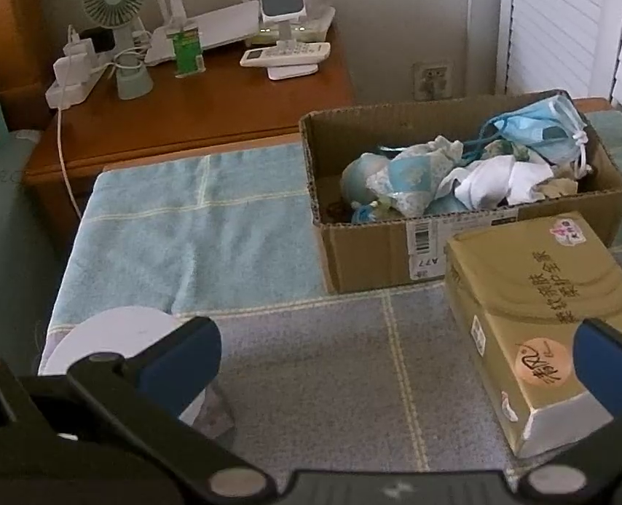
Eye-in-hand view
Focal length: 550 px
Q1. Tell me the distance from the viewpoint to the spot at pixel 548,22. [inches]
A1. 29.6 inches

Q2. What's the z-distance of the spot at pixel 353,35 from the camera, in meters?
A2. 0.996 meters

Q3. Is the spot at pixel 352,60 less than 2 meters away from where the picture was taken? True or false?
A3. true

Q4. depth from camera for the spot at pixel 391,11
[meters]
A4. 0.966 meters

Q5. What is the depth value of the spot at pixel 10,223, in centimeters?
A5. 67.2 centimeters

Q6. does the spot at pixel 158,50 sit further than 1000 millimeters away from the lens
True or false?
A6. false

